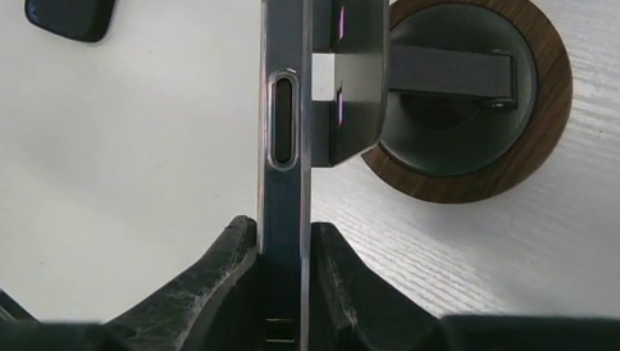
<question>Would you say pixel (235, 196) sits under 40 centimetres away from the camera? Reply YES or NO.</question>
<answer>YES</answer>
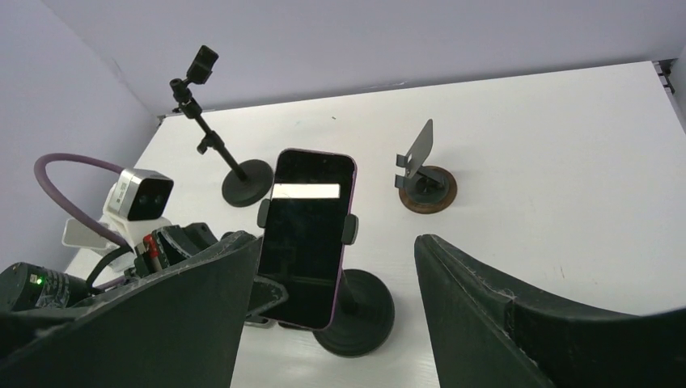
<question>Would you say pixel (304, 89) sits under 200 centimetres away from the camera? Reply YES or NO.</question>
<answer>YES</answer>
